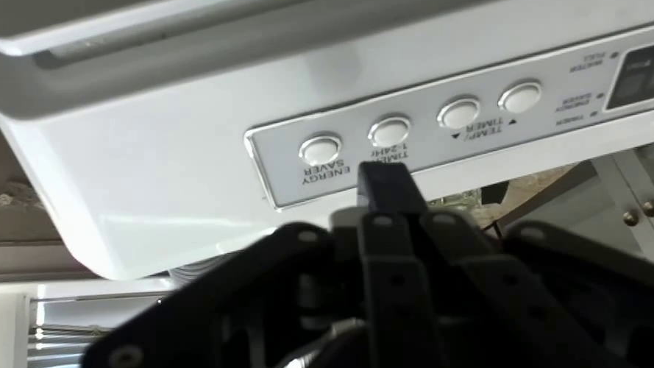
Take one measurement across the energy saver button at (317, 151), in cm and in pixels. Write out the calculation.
Actual size ≈ 1.4 cm
Endpoints: (301, 157), (339, 144)
Size in pixels = √((339 − 301)² + (157 − 144)²) = 40 px
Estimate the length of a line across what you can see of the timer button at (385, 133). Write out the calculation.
Actual size ≈ 1.5 cm
Endpoints: (370, 139), (409, 126)
Size in pixels = √((409 − 370)² + (139 − 126)²) = 41 px
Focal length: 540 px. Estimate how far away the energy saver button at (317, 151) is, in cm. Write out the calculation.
Depth = focal length × actual size / size in pixels = 540 × 1.4 / 40 = 18.9 cm
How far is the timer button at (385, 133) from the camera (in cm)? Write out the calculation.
Depth = focal length × actual size / size in pixels = 540 × 1.5 / 41 = 19.8 cm
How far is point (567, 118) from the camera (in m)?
0.21
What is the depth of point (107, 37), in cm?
16.2
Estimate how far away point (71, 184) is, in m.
0.19
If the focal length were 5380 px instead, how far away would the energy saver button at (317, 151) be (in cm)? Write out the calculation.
Depth = focal length × actual size / size in pixels = 5380 × 1.4 / 40 = 188.3 cm
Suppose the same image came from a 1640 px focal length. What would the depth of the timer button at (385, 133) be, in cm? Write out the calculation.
Depth = focal length × actual size / size in pixels = 1640 × 1.5 / 41 = 60.0 cm
